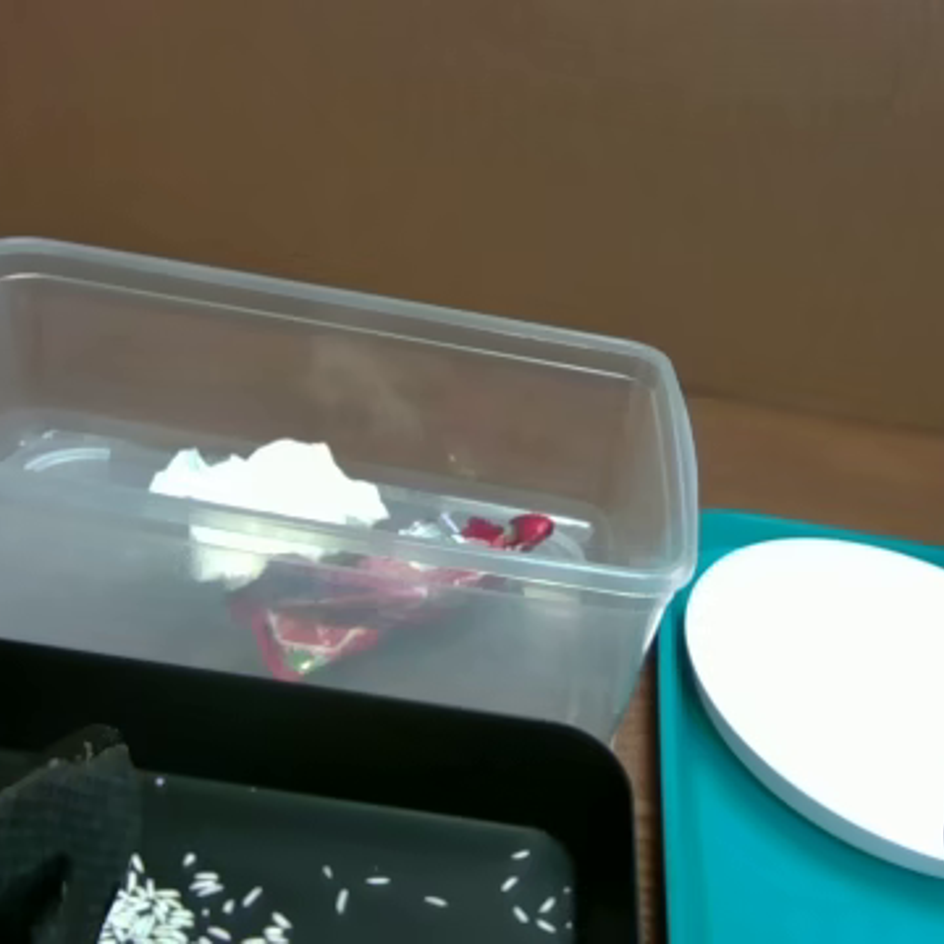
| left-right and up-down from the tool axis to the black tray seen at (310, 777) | Left: 77 millimeters, down: 137 millimeters |
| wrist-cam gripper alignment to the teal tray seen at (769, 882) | Right: 73 millimeters, down: 171 millimeters |
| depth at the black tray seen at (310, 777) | 275 millimeters |
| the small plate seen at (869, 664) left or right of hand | Right |
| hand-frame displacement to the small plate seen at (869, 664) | Right: 142 millimeters, down: 169 millimeters, forward: 230 millimeters |
